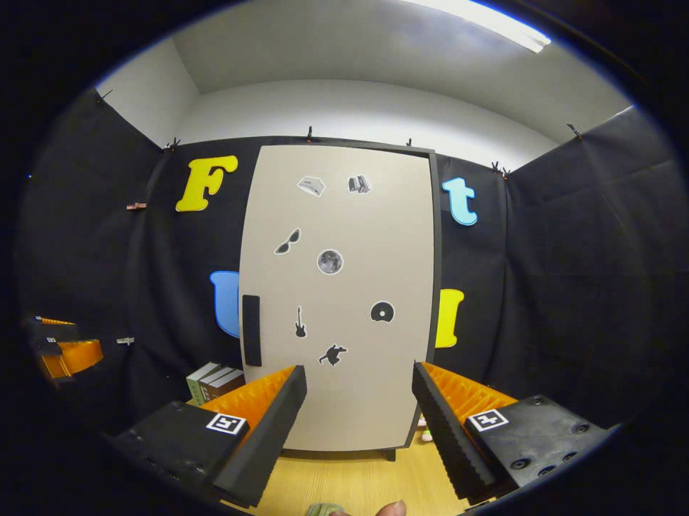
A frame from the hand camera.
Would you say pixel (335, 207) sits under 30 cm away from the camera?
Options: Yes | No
No
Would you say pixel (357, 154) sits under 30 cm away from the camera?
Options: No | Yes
No
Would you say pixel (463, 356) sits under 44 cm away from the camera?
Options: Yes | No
No
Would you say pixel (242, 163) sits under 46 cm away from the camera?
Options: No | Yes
No
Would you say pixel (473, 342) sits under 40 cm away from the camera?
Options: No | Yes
No
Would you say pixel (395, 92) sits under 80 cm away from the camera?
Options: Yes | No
No
